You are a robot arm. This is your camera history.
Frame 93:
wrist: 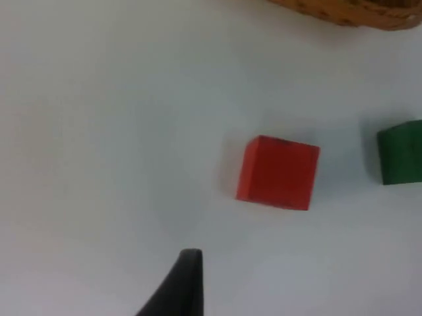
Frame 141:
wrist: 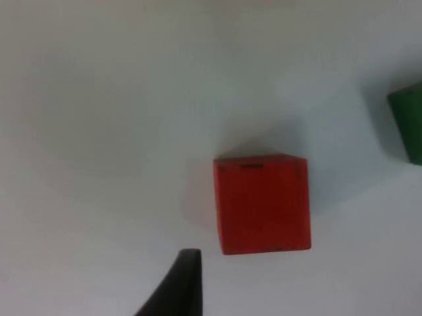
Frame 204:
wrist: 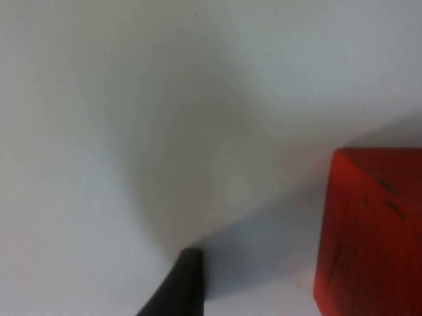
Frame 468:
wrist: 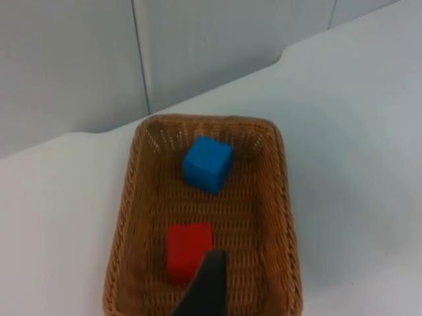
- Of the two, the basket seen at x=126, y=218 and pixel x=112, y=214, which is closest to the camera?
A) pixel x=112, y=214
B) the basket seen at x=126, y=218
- B
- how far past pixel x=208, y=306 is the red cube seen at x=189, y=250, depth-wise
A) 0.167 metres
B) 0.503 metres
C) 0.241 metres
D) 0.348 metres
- D
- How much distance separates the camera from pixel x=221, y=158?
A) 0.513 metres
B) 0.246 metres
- A
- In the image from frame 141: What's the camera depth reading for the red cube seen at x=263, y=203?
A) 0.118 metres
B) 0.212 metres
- B
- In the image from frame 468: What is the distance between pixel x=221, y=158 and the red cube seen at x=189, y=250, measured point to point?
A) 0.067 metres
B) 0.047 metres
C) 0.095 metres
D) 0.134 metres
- D
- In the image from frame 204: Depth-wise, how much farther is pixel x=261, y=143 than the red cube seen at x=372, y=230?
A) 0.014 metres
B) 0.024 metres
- B
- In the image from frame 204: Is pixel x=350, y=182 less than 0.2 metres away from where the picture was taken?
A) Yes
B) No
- A
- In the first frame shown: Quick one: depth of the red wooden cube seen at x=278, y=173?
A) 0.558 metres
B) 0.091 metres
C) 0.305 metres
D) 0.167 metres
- C
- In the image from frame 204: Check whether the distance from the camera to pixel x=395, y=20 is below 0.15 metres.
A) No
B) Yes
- B
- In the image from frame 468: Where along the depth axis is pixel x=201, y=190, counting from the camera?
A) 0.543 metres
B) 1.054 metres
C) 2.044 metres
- A
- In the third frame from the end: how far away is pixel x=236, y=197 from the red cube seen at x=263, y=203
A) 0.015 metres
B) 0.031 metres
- A
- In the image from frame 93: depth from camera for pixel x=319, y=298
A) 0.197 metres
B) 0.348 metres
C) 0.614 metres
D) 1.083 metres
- B
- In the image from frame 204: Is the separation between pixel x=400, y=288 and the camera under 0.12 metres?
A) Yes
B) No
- A
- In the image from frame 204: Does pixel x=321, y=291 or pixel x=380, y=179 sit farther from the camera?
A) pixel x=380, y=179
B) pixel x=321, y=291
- B
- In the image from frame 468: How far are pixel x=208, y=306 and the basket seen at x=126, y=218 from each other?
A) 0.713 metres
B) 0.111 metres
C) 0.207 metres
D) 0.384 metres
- D
